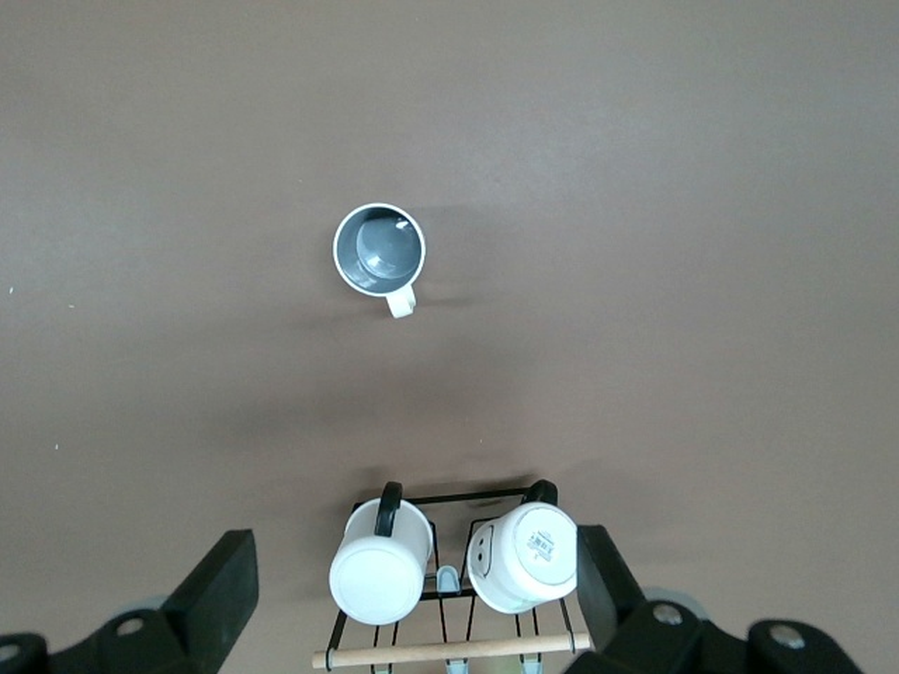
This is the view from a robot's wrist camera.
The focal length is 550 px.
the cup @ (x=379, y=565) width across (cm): 8
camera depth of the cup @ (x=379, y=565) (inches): 19
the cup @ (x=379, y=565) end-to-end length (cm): 12
